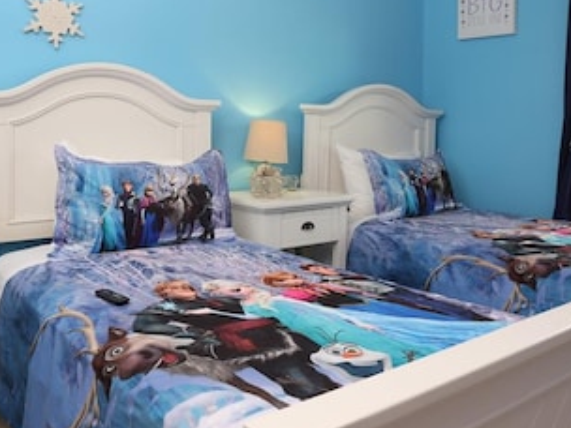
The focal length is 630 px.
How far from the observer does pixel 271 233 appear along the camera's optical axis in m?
2.92

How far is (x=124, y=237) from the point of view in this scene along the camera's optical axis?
2341 millimetres

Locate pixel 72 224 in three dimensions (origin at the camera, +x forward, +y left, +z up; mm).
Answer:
(2327, 772, -29)

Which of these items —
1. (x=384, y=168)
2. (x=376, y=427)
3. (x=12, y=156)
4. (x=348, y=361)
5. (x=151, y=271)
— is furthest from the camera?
(x=384, y=168)

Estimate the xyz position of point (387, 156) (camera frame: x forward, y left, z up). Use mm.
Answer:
(3620, -600, 341)

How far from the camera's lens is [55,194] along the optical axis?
2.60m

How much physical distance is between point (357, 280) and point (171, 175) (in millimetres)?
908

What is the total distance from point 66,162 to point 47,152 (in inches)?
10.1

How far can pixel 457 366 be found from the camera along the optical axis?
962 millimetres

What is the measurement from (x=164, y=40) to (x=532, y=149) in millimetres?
2176

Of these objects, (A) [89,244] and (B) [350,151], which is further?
(B) [350,151]

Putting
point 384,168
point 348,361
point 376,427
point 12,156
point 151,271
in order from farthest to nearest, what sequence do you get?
1. point 384,168
2. point 12,156
3. point 151,271
4. point 348,361
5. point 376,427

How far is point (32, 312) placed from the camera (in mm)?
1854

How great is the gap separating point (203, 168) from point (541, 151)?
6.72 ft

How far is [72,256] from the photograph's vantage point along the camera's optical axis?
2.25 meters

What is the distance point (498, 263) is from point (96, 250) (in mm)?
1491

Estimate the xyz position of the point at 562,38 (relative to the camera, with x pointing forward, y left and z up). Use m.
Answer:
(3.37, -1.56, 0.99)

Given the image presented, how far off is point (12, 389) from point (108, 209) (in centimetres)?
67

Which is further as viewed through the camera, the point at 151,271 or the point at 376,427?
the point at 151,271

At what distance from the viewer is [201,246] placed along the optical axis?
2.44 metres

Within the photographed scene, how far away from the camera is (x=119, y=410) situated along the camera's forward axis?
1304mm

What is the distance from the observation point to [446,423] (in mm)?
987

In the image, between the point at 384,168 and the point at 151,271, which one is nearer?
the point at 151,271
